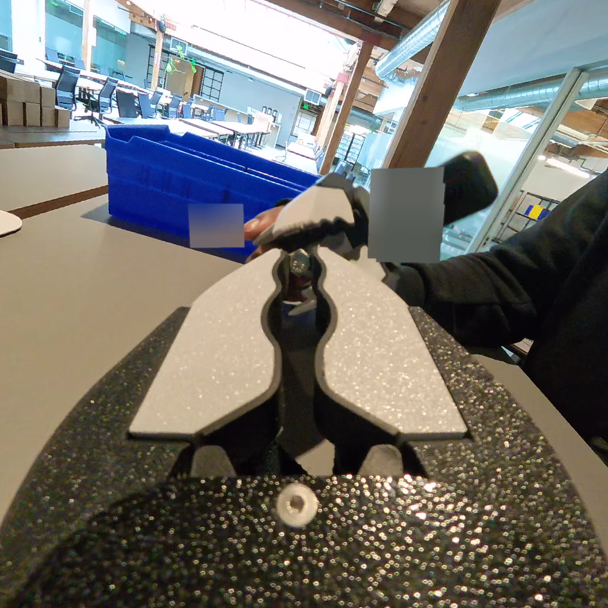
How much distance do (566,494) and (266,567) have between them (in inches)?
2.01

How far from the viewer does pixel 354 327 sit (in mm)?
91

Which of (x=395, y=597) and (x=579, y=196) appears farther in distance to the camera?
(x=579, y=196)

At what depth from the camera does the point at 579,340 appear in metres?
0.344

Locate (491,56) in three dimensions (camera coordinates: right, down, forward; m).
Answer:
(2.205, -2.924, 3.712)

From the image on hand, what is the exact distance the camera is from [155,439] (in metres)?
0.064

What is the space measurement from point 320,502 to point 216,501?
1.6cm

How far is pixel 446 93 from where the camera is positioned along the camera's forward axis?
1.569 m

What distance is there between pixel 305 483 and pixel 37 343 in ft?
0.738

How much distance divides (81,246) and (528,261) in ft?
1.579

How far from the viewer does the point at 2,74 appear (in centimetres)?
188.8

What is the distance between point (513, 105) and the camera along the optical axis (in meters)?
3.281

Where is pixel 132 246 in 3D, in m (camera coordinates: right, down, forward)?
(-0.186, -0.064, 0.353)

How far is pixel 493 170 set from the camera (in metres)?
3.230

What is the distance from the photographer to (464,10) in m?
1.411

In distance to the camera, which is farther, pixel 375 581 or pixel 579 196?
pixel 579 196

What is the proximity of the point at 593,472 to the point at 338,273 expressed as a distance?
0.322m

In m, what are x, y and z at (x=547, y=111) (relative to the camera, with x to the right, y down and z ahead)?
(1.983, -1.574, 2.606)

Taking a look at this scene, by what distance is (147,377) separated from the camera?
7.5 cm

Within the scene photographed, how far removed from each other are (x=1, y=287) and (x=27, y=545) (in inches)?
10.33
